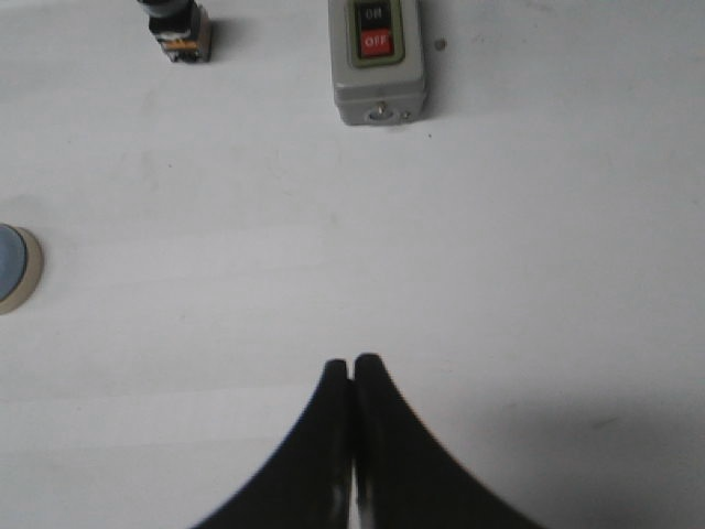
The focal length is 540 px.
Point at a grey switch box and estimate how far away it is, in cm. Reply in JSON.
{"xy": [376, 33], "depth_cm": 33.6}
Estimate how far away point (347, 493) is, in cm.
6.7
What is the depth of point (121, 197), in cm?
37.6
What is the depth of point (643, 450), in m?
0.300
